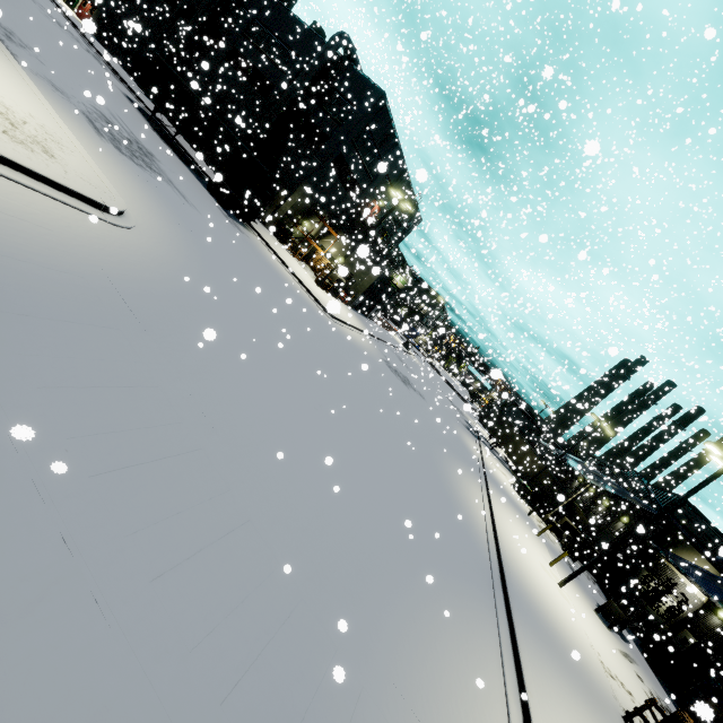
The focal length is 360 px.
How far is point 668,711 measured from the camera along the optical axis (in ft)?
56.7

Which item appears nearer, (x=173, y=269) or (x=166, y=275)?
(x=166, y=275)

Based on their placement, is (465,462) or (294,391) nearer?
(294,391)

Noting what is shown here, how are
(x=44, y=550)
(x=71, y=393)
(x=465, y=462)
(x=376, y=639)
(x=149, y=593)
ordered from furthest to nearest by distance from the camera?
(x=465, y=462) > (x=376, y=639) > (x=71, y=393) > (x=149, y=593) > (x=44, y=550)

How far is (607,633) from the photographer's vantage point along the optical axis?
19.5 meters

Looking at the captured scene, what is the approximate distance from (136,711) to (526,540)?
21699 mm

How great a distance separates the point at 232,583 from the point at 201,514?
101 cm

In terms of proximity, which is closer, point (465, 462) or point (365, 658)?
point (365, 658)

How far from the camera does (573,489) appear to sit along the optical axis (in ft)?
160

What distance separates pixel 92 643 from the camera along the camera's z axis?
10.5 feet

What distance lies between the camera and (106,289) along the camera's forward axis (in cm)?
729

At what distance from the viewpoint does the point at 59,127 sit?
1114cm

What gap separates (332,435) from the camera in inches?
422

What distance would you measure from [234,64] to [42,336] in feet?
135

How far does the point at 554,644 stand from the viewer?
37.5ft

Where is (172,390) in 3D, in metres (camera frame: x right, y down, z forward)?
(-3.44, 0.52, 6.56)

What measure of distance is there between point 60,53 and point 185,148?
31.9 ft

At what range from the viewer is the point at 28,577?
3189 millimetres

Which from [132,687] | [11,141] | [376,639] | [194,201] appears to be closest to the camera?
[132,687]

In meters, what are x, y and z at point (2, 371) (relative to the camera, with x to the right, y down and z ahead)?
(-4.34, 0.12, 4.38)

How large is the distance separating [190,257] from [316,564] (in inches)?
426

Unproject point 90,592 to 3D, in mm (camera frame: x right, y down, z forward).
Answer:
(-2589, 2211, 3459)

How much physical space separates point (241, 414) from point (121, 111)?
979 inches
